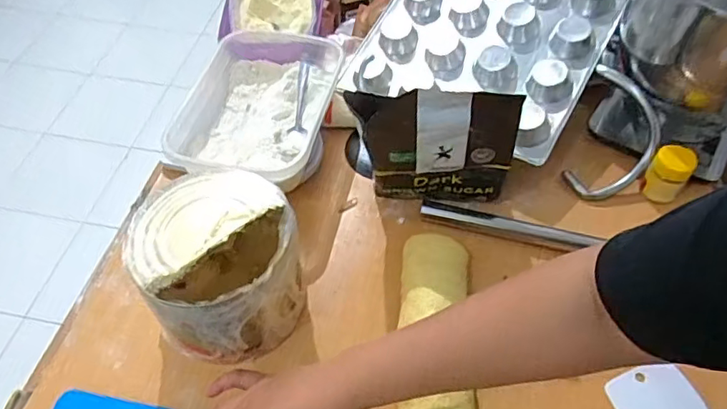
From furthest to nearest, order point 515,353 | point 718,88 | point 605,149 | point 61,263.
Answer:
point 61,263 > point 605,149 > point 718,88 > point 515,353

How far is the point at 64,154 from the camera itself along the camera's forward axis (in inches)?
65.02

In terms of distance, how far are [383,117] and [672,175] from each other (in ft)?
1.204

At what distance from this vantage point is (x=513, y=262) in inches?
25.21

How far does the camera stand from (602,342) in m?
0.397

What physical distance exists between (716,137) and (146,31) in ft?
6.026

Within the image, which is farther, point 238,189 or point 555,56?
point 555,56

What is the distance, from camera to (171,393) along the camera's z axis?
56.6cm

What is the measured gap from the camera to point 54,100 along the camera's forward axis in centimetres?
187.2

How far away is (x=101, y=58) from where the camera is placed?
6.337 feet

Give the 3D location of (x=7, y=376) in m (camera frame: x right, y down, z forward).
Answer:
(-0.815, 0.394, 1.278)

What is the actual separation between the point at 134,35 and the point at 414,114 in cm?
174.8

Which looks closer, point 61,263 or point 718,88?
point 718,88

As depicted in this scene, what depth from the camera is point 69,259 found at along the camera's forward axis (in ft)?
4.845

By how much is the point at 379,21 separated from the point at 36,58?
156.4 cm

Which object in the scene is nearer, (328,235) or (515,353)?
(515,353)

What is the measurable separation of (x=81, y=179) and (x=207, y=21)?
68.8 cm

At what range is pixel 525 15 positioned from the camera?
0.726 metres

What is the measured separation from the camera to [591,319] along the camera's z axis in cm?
39.3

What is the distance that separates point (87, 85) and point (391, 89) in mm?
1529

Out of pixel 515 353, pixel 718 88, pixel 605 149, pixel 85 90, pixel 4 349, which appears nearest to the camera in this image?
pixel 515 353

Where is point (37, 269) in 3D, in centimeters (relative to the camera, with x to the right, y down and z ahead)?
(-84.1, 16.7, 144.0)

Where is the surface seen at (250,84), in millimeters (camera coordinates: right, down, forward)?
(-154, -163, 758)
